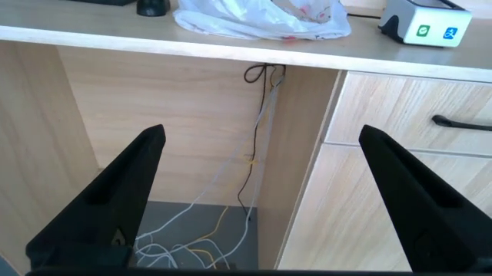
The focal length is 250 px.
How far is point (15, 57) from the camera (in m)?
0.64
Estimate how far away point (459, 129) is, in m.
0.42
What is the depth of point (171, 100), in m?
0.87
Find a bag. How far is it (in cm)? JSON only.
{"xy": [248, 19], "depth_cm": 33.0}
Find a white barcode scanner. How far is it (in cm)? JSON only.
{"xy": [423, 22], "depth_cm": 39.3}
